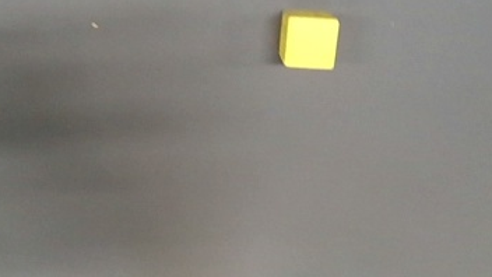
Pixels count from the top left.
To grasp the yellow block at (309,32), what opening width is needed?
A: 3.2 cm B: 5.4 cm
B
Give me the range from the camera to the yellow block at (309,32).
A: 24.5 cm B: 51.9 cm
B
